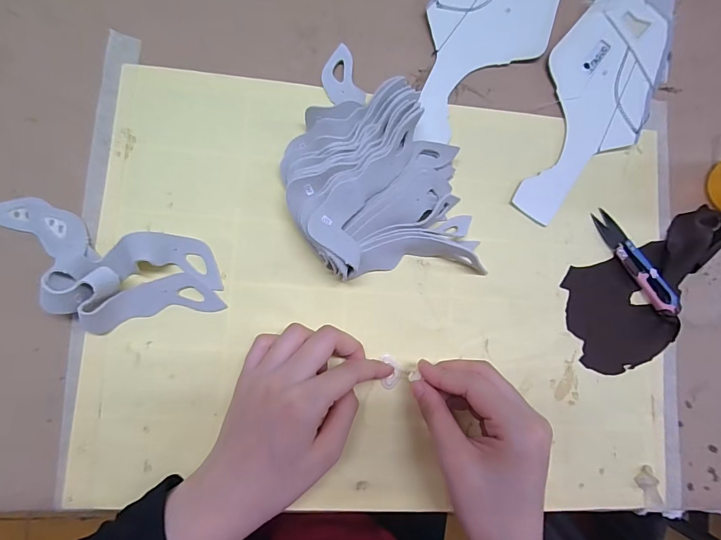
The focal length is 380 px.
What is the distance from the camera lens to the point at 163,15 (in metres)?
0.294

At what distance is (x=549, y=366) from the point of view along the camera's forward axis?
304 millimetres

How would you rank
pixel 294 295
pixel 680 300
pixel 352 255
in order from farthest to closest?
1. pixel 680 300
2. pixel 294 295
3. pixel 352 255

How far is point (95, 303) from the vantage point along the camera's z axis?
24.8 centimetres

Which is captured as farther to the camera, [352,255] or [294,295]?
[294,295]

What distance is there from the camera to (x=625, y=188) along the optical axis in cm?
32.8

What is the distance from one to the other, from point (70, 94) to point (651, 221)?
1.545 ft

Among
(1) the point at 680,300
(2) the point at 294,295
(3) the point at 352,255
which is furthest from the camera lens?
(1) the point at 680,300

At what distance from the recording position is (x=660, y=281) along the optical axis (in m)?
0.310

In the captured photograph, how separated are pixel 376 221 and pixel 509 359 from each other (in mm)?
150

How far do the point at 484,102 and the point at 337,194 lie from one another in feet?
0.524

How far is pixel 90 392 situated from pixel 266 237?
0.159 meters

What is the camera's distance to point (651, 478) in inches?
11.68

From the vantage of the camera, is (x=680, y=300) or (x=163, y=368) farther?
(x=680, y=300)

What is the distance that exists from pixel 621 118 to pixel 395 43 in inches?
7.90

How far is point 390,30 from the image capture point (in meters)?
0.314

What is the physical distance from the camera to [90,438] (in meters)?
0.259

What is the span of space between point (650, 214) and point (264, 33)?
0.352 m

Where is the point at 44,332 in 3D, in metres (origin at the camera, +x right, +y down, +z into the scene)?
(-0.217, 0.043, 0.266)

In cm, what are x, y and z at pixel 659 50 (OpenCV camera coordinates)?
(25.7, -18.9, 33.0)

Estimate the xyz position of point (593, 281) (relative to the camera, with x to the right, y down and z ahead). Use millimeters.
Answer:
(189, 9, 311)

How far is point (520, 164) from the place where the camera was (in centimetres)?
31.5

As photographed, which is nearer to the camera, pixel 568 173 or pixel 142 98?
pixel 142 98
